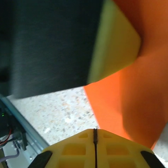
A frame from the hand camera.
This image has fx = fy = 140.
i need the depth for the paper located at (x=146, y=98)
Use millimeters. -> ~88 mm
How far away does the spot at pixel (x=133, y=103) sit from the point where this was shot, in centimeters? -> ~9.6 cm
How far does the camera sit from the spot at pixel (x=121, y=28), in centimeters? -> ~6.1 cm
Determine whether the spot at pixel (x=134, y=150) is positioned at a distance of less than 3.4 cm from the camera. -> no
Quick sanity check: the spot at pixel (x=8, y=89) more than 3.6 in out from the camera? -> no
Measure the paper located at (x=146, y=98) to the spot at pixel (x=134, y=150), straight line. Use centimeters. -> ~3.8 cm
